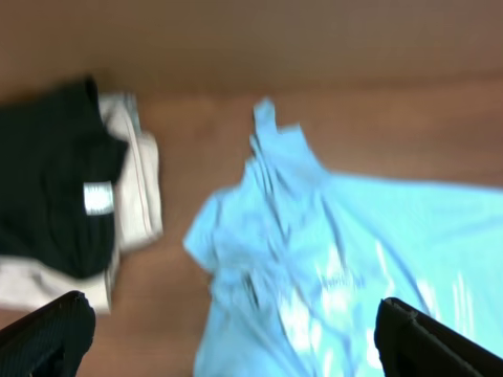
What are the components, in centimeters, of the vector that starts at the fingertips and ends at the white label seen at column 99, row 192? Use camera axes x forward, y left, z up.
(30.1, 15.5, 3.1)

